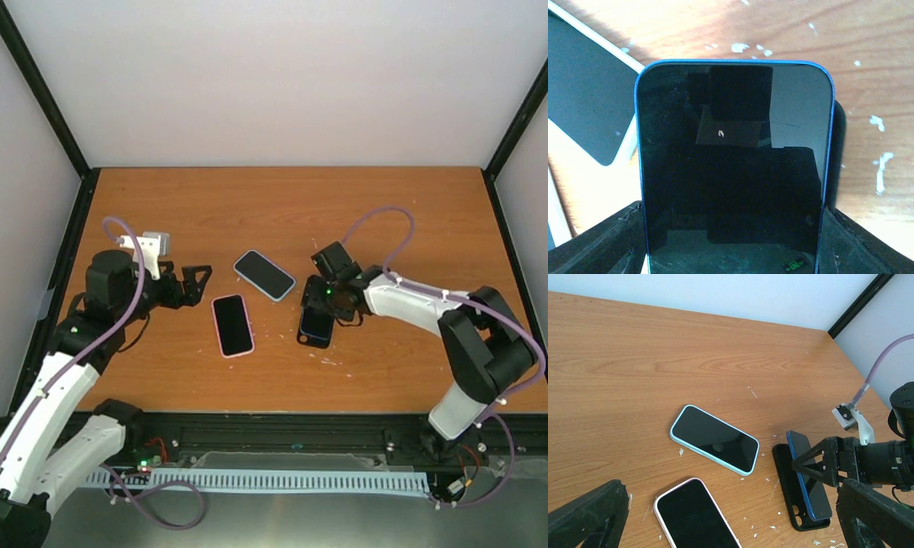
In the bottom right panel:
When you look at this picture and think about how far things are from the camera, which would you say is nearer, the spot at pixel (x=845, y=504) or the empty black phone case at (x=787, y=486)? the spot at pixel (x=845, y=504)
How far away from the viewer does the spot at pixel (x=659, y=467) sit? 12.8 inches
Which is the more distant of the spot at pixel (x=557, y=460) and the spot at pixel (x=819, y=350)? the spot at pixel (x=819, y=350)
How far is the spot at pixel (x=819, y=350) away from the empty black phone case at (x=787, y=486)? 20.8 inches
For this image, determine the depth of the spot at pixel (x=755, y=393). 19.6 inches
